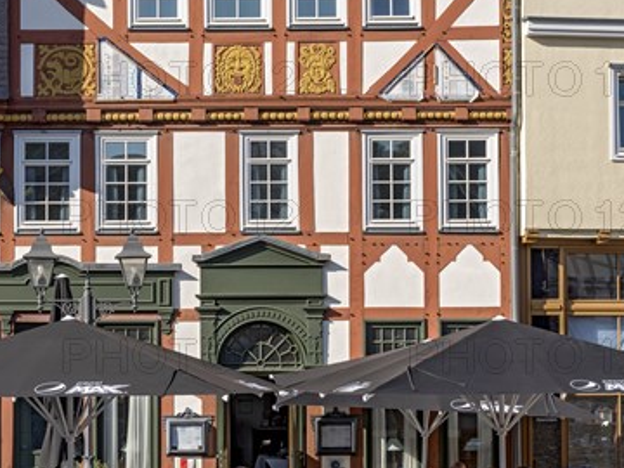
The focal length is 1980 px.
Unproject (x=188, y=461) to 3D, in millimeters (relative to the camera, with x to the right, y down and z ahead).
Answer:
(-1724, 3173, 27485)

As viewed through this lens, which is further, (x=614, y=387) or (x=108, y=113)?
(x=108, y=113)

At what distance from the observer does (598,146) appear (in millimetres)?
28429

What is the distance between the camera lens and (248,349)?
27.8 metres

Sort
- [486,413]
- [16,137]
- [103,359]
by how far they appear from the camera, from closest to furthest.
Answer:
1. [103,359]
2. [486,413]
3. [16,137]

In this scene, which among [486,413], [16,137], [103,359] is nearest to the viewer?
[103,359]

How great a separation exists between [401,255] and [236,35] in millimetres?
3887

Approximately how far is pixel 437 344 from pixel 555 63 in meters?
9.24

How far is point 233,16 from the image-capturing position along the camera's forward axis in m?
28.1

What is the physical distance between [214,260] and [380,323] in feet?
8.20

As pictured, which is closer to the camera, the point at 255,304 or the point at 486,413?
the point at 486,413

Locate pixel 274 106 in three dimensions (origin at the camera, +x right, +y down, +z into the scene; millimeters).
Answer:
(-524, -1789, 27846)

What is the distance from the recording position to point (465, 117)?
28.0 meters

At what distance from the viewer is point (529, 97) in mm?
28164

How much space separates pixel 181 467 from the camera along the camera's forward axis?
2745cm

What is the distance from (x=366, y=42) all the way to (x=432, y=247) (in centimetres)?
304

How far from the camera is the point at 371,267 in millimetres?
27943

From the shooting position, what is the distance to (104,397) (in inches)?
791

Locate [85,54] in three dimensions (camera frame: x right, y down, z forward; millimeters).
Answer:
(-3182, -2526, 27813)

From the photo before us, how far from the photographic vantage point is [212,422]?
1084 inches

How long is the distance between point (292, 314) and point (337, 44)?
388 cm

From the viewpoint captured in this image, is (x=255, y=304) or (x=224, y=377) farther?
(x=255, y=304)

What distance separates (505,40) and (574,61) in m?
1.06
